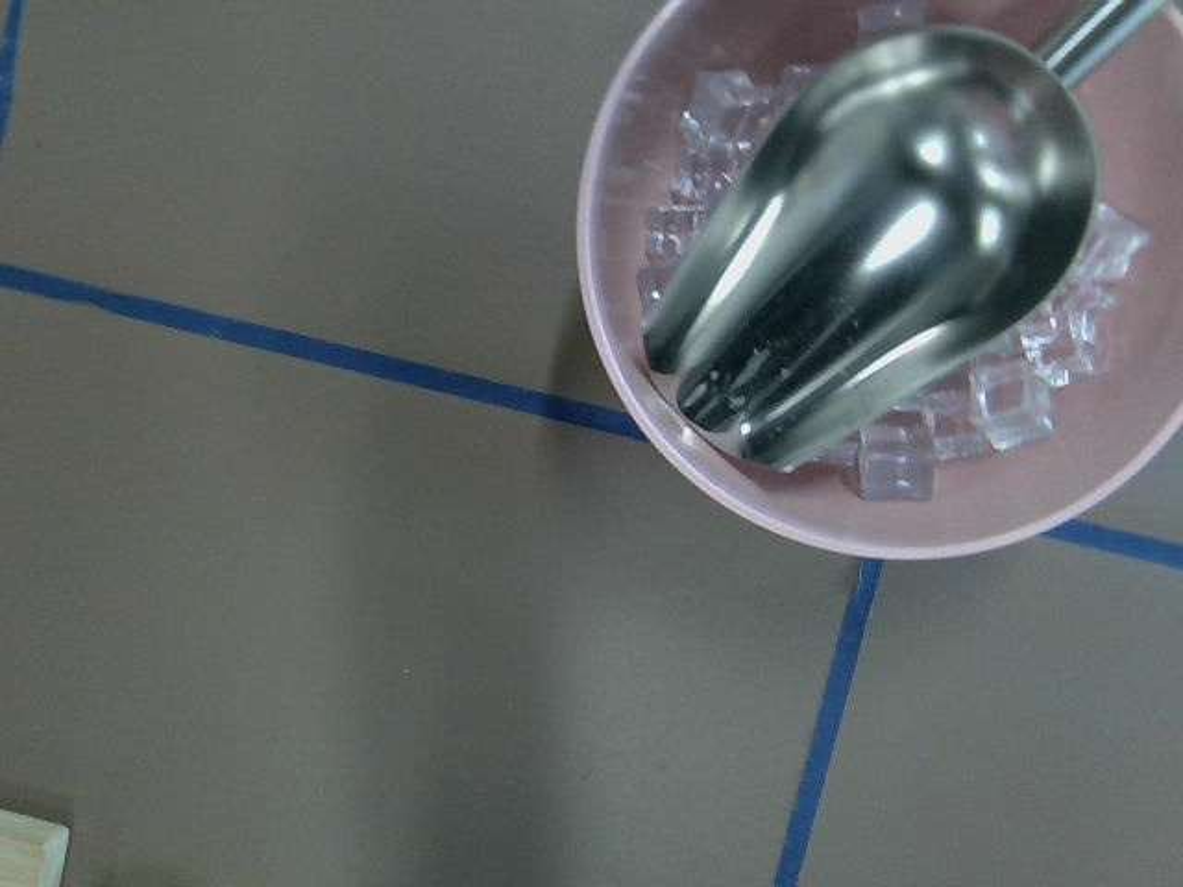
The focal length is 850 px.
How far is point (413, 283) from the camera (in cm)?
35.7
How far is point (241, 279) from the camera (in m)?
0.36
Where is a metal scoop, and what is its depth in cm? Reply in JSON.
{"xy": [910, 211], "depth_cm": 25.9}
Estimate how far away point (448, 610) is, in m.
0.36
